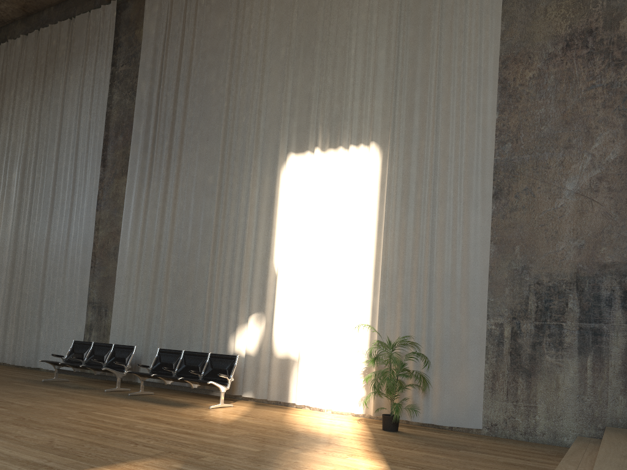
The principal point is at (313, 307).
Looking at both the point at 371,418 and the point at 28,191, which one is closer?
the point at 371,418

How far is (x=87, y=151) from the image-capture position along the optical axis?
12.4 meters

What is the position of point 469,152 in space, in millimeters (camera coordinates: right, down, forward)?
(2303, -2293, 7921)

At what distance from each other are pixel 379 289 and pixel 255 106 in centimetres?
443

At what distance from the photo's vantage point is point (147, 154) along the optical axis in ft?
37.7

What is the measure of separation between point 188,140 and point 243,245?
108 inches

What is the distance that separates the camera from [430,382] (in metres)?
7.92

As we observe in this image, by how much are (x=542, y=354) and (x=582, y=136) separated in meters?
3.03

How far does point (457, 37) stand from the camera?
26.9ft

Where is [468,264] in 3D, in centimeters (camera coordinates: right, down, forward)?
(224, -63, 776)

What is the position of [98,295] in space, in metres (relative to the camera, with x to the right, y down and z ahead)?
(-4.79, -0.28, 11.99)

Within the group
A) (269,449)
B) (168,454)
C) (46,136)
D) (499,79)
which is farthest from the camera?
(46,136)

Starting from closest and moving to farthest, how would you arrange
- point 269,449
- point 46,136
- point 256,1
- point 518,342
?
point 269,449, point 518,342, point 256,1, point 46,136

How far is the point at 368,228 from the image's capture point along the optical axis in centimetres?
860

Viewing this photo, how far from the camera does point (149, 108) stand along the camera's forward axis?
37.8ft

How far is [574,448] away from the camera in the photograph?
19.6ft

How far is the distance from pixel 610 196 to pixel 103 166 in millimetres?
10344

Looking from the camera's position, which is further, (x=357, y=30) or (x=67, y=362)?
(x=67, y=362)

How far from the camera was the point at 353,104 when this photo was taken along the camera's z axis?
8969 mm

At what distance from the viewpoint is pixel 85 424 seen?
610cm

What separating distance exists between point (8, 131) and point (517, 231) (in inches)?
520

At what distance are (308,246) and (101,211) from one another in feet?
18.9

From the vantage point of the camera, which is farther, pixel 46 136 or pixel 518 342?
pixel 46 136
